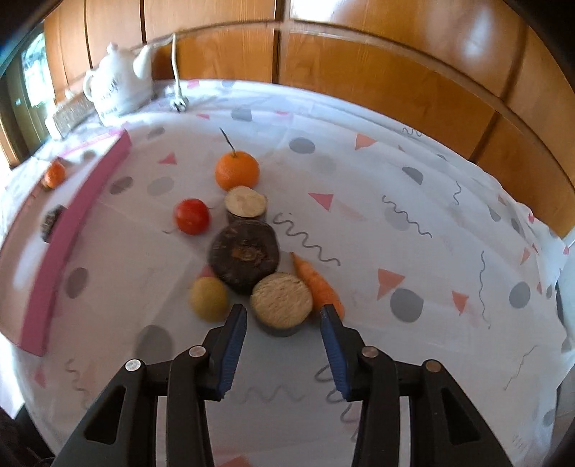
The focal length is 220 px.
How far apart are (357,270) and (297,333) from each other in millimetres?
68

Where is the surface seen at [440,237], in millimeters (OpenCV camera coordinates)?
(165, -14, 190)

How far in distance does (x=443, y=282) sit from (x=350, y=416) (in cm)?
14.1

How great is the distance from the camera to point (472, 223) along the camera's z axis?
194 millimetres

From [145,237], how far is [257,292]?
114 mm

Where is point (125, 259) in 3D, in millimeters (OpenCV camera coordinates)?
(-128, 7, 147)

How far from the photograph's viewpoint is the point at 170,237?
0.535 feet

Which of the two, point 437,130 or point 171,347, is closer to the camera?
point 171,347

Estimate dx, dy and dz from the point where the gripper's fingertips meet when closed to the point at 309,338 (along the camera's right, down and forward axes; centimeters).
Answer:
(1.6, 2.0, 0.4)

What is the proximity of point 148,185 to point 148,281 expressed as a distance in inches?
4.49

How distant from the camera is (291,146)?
0.24 metres

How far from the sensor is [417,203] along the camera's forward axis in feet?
0.68

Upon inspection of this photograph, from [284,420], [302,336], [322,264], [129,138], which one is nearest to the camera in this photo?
[284,420]

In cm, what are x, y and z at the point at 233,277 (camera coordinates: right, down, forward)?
(-3.1, 1.7, 13.2)

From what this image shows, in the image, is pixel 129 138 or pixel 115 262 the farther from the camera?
pixel 129 138

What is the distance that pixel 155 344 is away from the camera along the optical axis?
118 mm

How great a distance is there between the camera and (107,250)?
0.15m

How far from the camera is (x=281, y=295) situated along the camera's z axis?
12.3 cm

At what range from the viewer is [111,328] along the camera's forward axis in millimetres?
116

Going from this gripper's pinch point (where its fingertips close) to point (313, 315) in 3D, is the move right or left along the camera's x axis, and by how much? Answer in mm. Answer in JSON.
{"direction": "right", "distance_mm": 19}

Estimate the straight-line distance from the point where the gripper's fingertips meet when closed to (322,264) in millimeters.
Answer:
52

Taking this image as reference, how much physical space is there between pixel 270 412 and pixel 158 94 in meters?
0.59

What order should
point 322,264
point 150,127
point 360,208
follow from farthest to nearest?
1. point 150,127
2. point 360,208
3. point 322,264

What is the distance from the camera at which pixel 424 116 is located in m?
0.25

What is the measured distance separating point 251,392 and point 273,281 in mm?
70

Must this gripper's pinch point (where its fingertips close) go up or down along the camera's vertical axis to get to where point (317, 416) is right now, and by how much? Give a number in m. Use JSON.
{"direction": "down", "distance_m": 0.063}

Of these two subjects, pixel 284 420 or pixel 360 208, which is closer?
pixel 284 420
